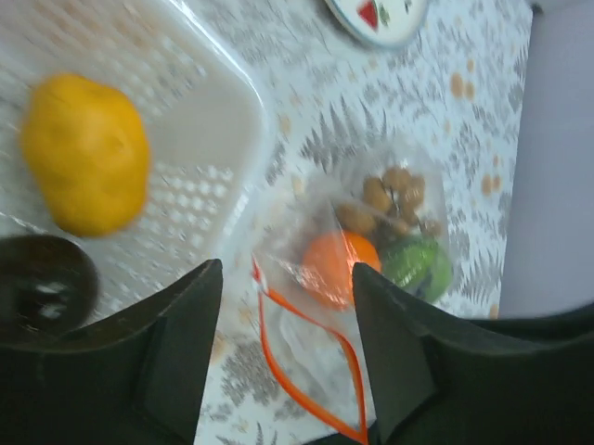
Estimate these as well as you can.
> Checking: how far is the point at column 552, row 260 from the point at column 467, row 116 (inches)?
approx. 12.7 inches
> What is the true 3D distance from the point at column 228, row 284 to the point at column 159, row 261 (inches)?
approx. 2.6 inches
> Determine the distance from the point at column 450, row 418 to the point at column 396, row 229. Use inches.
approx. 12.3 inches
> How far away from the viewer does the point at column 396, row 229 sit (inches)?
approx. 14.3 inches
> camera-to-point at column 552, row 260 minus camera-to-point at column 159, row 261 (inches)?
approx. 14.8 inches
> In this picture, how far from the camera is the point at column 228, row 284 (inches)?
approx. 12.4 inches
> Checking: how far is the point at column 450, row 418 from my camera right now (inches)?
approx. 2.5 inches
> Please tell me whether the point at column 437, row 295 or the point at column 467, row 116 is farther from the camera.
the point at column 467, row 116
